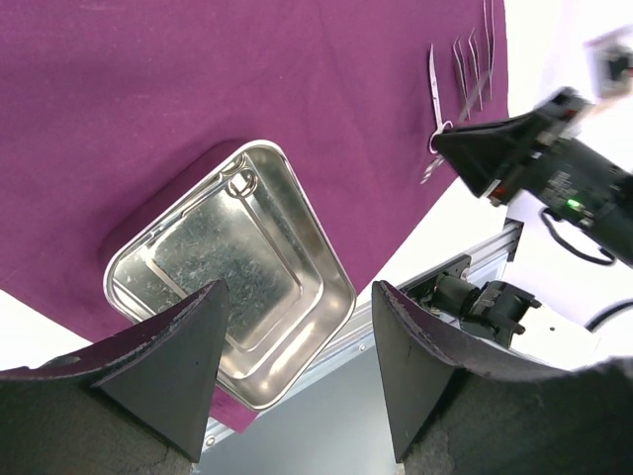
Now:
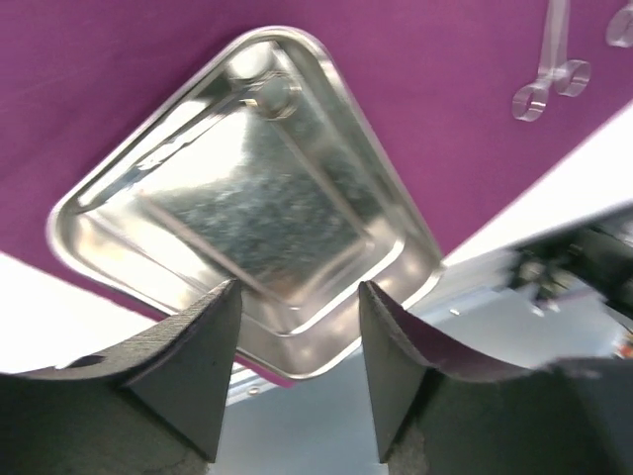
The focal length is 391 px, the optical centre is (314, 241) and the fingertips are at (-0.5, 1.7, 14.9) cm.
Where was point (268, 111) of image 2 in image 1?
[236, 192]
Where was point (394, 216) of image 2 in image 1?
[317, 267]
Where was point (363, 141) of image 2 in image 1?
[301, 211]
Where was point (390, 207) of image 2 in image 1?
[315, 260]
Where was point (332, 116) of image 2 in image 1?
[278, 195]
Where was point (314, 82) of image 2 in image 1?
[270, 173]
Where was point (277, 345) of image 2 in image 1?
[237, 384]
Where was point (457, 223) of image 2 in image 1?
[358, 272]
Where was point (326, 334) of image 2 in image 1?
[274, 370]
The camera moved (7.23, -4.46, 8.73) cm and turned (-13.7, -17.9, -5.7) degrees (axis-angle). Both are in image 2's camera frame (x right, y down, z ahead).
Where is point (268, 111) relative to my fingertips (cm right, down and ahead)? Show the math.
In image 1: (236, 192)
Lens distortion: small
With the camera's turn undone = (236, 192) rotated by (13.7, 17.9, 5.7) degrees = (369, 91)
Parallax in x = 369 - 268 = 101 px
Pixels from centre = 369 - 314 = 55 px
Depth = (focal length * move right - pixels from centre * move ahead) / parallax = (391 * 7.23 - 55 * 8.73) / 101 = (2826.93 - 480.15) / 101 = 2346.78 / 101 = 23.2 cm
Right of the camera = (x - centre x) * depth / focal length = (268 - 314) * 23.2 / 391 = -2.7 cm
Down from the camera = (y - centre y) * depth / focal length = (111 - 241) * 23.2 / 391 = -7.7 cm
Offset = (right, down, depth) - fingertips = (-2.7, -7.7, 23.2) - (-0.5, 1.7, 14.9) = (-2.2, -9.4, 8.3) cm
Between the fingers? no
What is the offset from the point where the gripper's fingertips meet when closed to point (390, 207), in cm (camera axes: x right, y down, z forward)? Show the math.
In image 1: (315, 260)
Lens distortion: small
With the camera's turn undone = (315, 260) rotated by (13.7, 17.9, 5.7) degrees = (446, 170)
Parallax in x = 446 - 390 = 56 px
Pixels from centre = 446 - 314 = 132 px
Depth = (focal length * move right - pixels from centre * move ahead) / parallax = (391 * 7.23 - 132 * 8.73) / 56 = (2826.93 - 1152.36) / 56 = 1674.57 / 56 = 29.9 cm
Right of the camera = (x - centre x) * depth / focal length = (390 - 314) * 29.9 / 391 = 5.8 cm
Down from the camera = (y - centre y) * depth / focal length = (207 - 241) * 29.9 / 391 = -2.6 cm
Offset = (right, down, depth) - fingertips = (5.8, -2.6, 29.9) - (-0.5, 1.7, 14.9) = (6.3, -4.3, 15.0) cm
Between the fingers? no
